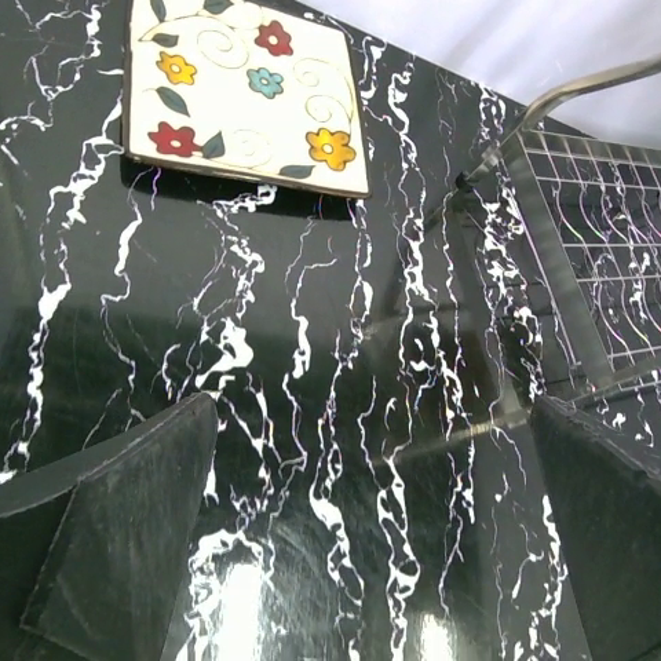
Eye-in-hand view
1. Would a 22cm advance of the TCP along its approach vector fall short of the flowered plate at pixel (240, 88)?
Yes.
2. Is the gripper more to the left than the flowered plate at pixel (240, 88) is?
No.
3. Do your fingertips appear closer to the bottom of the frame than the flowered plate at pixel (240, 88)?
Yes.
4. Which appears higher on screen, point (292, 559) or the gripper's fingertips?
The gripper's fingertips.
